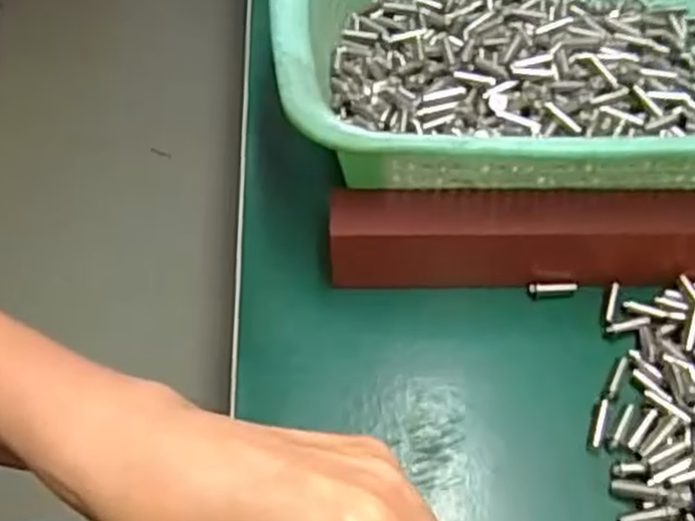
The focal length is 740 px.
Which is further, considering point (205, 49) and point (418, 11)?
point (205, 49)

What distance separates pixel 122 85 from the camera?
6.399 feet

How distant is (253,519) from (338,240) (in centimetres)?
13.0

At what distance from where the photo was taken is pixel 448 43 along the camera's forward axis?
38.4 cm

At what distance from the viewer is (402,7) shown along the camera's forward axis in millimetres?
424

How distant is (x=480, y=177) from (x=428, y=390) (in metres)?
0.202

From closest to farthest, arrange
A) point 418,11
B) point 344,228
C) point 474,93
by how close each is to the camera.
point 344,228 → point 474,93 → point 418,11

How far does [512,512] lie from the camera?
0.450 meters

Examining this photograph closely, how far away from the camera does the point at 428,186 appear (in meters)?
0.315

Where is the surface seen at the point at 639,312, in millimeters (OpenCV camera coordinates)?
(129, 23, 312)

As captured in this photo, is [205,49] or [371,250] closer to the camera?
[371,250]

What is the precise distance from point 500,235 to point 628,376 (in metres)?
0.079

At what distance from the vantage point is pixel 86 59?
1947mm

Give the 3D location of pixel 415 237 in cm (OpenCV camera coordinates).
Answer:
(2.9, -0.9, 30.0)

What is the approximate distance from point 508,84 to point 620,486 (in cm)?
19.8

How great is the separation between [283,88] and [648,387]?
18.9 centimetres

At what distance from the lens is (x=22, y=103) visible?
2.005m

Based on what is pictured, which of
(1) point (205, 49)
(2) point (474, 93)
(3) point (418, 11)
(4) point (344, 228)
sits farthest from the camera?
(1) point (205, 49)

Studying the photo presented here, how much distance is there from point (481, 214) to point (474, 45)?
0.387 feet

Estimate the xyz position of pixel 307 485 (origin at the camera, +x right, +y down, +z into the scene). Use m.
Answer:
(-0.011, 0.064, 0.208)

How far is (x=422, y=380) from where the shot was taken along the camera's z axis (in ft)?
1.558

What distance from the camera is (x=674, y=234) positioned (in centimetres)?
30.0
